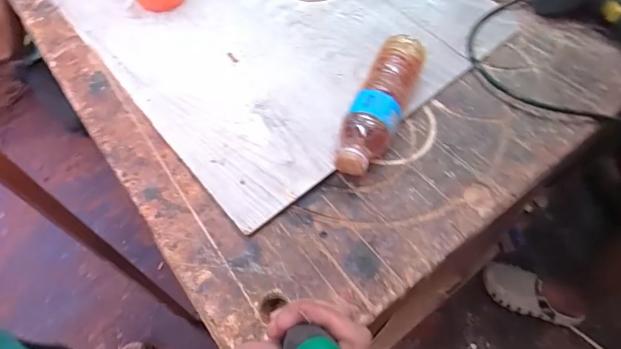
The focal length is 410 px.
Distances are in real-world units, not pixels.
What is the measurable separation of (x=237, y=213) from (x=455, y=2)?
0.433m

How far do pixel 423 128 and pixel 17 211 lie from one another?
156.6 cm

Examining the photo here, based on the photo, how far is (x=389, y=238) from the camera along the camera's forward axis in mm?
412

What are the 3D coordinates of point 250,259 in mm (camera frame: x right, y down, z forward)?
(-61, 86, 408)

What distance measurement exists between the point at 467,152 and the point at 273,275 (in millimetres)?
255

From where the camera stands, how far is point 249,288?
393mm

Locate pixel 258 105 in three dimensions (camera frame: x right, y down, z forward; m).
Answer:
(-0.064, -0.086, 0.503)

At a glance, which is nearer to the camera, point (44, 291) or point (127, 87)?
point (127, 87)

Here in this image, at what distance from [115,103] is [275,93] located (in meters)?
0.213

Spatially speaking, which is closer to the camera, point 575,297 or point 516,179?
point 516,179

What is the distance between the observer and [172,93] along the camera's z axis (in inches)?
20.69

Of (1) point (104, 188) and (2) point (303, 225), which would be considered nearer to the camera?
(2) point (303, 225)

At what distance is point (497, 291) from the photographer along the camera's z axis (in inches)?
44.26

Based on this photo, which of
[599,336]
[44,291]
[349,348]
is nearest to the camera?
[349,348]

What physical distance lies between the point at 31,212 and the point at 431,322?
4.654 ft

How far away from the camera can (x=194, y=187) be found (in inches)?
17.88

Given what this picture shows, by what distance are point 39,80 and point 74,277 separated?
0.653 m

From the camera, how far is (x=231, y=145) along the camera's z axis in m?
0.474

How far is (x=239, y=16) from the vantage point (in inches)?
23.46

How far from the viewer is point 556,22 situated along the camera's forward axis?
0.557 meters

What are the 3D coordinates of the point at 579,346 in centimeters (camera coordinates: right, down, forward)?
(71.7, 45.9, 108.3)

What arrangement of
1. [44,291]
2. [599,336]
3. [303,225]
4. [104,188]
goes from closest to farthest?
[303,225], [599,336], [44,291], [104,188]

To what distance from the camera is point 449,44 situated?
1.767 feet
